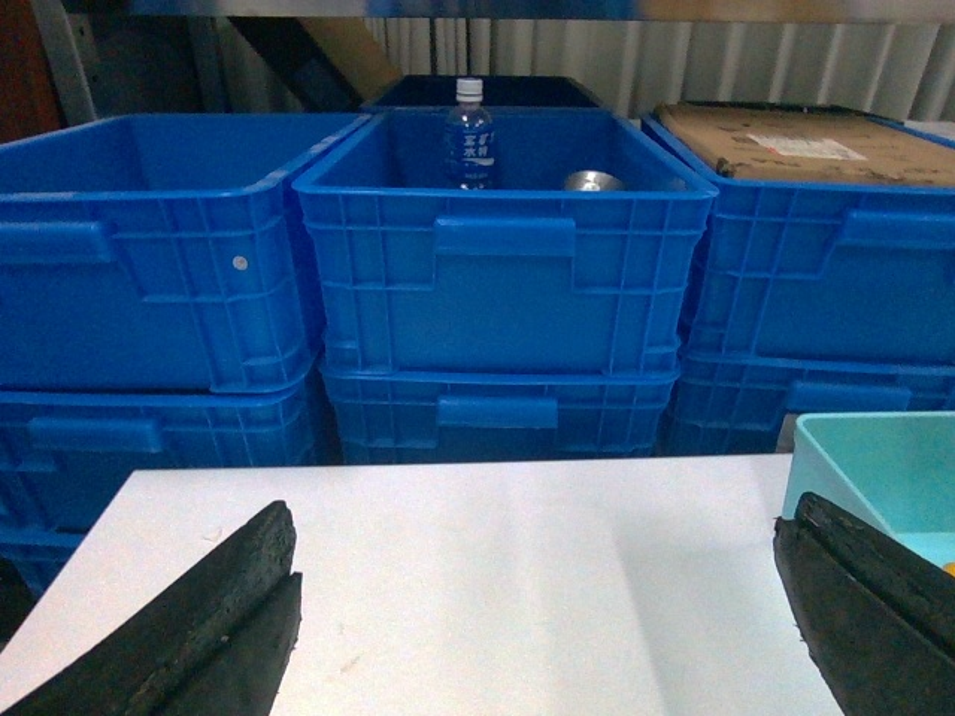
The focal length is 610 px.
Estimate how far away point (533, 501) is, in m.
0.46
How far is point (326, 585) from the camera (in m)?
0.40
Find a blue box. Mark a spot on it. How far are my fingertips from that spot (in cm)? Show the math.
Where the fingertips would meet: pixel (543, 509), depth ≈ 10.0 cm
Blue box: pixel (523, 276), depth ≈ 47.0 cm
Ahead = object depth - fingertip depth = 47.0 - 10.0 = 37.0 cm
Right of the fingertips ≈ 1.6 cm
Down from the fingertips ≈ -9.8 cm
Total distance = √(ahead² + right² + down²) = √(37.0² + 1.6² + (-9.8)²) = 38.3 cm
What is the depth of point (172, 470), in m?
0.49
